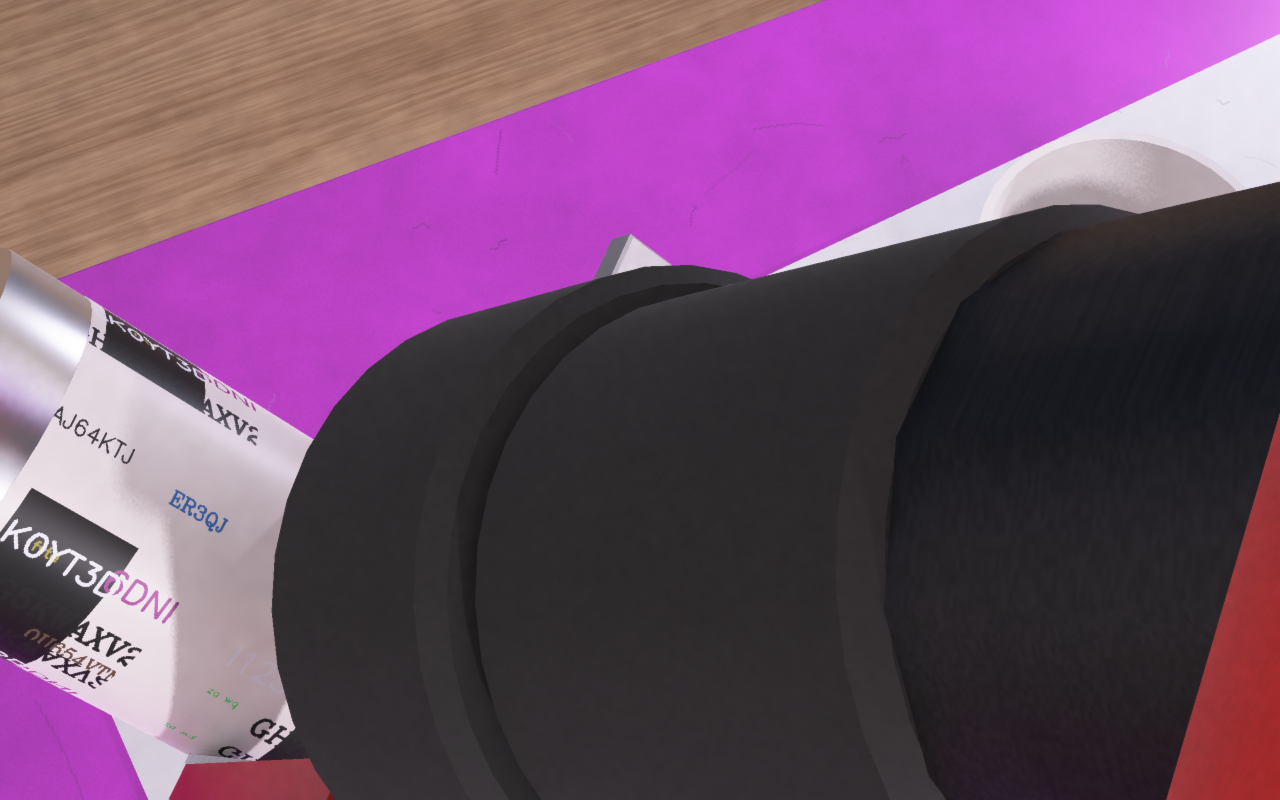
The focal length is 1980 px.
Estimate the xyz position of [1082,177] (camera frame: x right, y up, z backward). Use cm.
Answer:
(13.7, 6.9, -61.4)

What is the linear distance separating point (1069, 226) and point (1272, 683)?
8.1cm

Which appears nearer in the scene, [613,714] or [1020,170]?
[613,714]

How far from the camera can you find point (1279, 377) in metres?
0.14

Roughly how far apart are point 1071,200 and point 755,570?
1.521 feet

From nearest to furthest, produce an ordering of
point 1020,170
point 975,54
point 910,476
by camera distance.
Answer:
point 910,476 < point 1020,170 < point 975,54

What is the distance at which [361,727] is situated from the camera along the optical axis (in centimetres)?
24.1

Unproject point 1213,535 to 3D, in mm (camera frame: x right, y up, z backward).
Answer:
(42, -10, -144)

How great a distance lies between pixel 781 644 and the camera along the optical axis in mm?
180

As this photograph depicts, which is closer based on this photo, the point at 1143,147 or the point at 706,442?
the point at 706,442

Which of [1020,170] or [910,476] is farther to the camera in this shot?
[1020,170]

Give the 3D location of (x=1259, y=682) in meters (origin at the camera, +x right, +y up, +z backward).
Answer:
(0.038, -0.017, -0.121)

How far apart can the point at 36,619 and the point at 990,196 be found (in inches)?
14.05

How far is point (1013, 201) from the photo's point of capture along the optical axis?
1.984ft

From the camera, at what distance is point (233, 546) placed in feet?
1.05

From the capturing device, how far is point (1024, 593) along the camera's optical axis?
0.16 meters

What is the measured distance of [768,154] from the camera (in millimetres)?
704

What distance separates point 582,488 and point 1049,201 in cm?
43.6

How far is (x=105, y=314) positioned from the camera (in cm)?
32.6

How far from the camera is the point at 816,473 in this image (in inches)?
7.01

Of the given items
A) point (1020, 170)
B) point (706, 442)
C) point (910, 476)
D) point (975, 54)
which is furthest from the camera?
point (975, 54)

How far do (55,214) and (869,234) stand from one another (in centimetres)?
119.9
